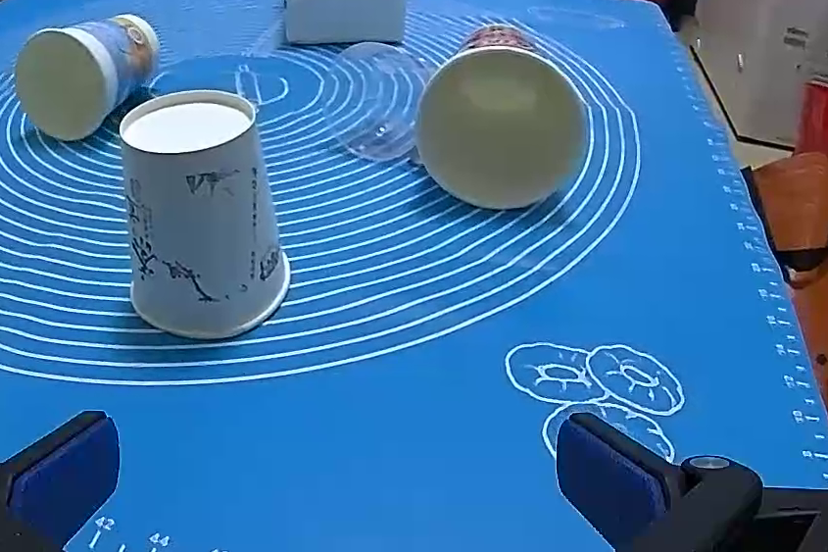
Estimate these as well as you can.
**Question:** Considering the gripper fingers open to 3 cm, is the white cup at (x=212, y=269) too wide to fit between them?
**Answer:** yep

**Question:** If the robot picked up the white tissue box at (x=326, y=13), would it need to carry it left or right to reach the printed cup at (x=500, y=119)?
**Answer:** right

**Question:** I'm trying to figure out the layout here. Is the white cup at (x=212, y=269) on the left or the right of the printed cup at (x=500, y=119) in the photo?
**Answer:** left

